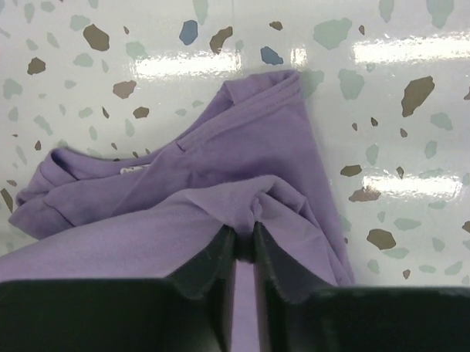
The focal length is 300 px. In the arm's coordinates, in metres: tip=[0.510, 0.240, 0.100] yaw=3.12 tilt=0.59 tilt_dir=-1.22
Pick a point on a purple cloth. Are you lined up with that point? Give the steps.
Purple cloth: pixel (245, 166)
Going straight down, the gripper lands at: (244, 226)
Offset right in the picture ~ -0.016 m
Offset up in the picture ~ 0.013 m
Picture right, in the arm's axes = (cos(yaw), sin(yaw)) = (cos(3.12), sin(3.12)) = (-1.000, 0.022)
Picture up, in the arm's axes = (-sin(yaw), cos(yaw)) = (-0.022, -1.000)
Move = offset right * picture right + offset up * picture up = -0.016 * (-1.000, 0.022) + 0.013 * (-0.022, -1.000) = (0.016, -0.013) m
New position = tip + move = (0.510, 0.240) + (0.016, -0.013) = (0.526, 0.227) m
Distance to move = sqrt(0.016**2 + (-0.013)**2) = 0.021 m
Lined up (within 0.02 m)? 0.021 >= 0.02, so no
